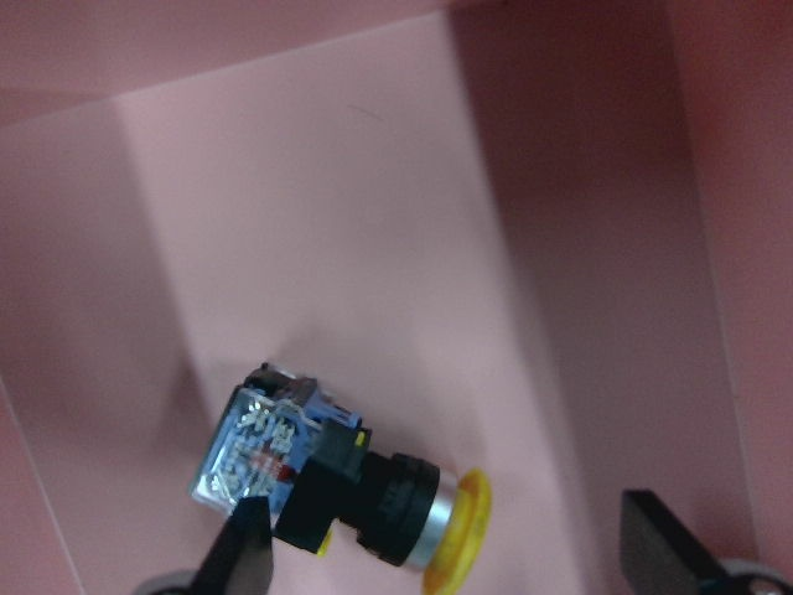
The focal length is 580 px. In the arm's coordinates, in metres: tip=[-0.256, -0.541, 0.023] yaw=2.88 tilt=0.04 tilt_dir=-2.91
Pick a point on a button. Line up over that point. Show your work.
Button: at (347, 485)
Spot straight below the gripper: (441, 506)
Error right in the picture ≈ -0.025 m
Error up in the picture ≈ 0.010 m
Picture right, in the arm's axes = (cos(yaw), sin(yaw)) = (cos(2.88), sin(2.88)) = (-0.966, 0.259)
Picture up, in the arm's axes = (-sin(yaw), cos(yaw)) = (-0.259, -0.966)
Move = error right × picture right + error up × picture up = -0.025 × (-0.966, 0.259) + 0.010 × (-0.259, -0.966) = (0.022, -0.016) m
New position = tip + move = (-0.256, -0.541) + (0.022, -0.016) = (-0.234, -0.557) m
Distance to move = √(0.022² + (-0.016)²) = 0.027 m
Lined up before moving (within 0.02 m)? 0.027 ≥ 0.02, so no
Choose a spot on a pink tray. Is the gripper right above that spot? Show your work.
Pink tray: at (310, 211)
Spot straight below the gripper: (441, 506)
Error right in the picture ≈ -0.035 m
Error up in the picture ≈ 0.083 m
Picture right, in the arm's axes = (cos(yaw), sin(yaw)) = (cos(2.88), sin(2.88)) = (-0.966, 0.259)
Picture up, in the arm's axes = (-sin(yaw), cos(yaw)) = (-0.259, -0.966)
Move = error right × picture right + error up × picture up = -0.035 × (-0.966, 0.259) + 0.083 × (-0.259, -0.966) = (0.012, -0.089) m
New position = tip + move = (-0.256, -0.541) + (0.012, -0.089) = (-0.244, -0.630) m
Distance to move = √(0.012² + (-0.089)²) = 0.090 m
Lined up (within 0.02 m)? 0.090 ≥ 0.02, so no
